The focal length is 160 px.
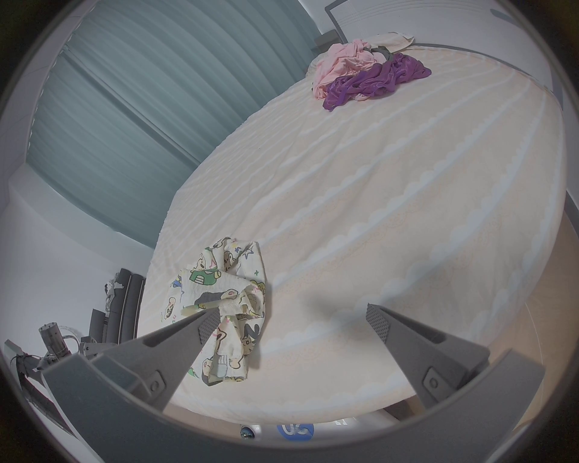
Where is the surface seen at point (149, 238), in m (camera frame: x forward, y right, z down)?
(1.776, -2.000, 0.090)

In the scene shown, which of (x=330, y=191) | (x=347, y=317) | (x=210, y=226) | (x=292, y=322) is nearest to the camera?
(x=347, y=317)

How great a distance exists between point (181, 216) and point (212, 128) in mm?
1057

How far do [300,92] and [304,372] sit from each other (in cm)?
98.1

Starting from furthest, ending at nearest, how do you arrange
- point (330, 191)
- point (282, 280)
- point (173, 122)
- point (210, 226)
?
point (173, 122)
point (210, 226)
point (330, 191)
point (282, 280)

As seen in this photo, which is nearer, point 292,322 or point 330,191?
point 292,322

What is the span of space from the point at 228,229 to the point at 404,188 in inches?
13.07

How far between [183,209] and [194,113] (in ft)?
3.408

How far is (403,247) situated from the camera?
0.137 meters

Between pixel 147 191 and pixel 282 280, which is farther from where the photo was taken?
pixel 147 191

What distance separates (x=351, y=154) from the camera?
0.235 meters

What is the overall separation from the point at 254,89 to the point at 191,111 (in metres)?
0.587

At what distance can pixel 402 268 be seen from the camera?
0.422 ft

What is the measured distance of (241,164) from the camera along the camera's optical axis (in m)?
0.507

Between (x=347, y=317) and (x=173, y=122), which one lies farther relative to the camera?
(x=173, y=122)

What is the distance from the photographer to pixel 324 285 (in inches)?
6.50

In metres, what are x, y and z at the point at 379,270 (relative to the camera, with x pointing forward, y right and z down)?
(0.141, 0.090, 0.038)

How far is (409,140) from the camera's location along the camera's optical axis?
18.3 cm

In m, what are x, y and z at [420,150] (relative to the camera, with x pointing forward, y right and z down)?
(0.166, 0.188, -0.117)

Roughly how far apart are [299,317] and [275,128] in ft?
1.919

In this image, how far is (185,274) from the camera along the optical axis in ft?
0.653

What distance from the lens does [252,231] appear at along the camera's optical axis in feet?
0.912

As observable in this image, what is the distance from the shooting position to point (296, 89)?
0.720 meters
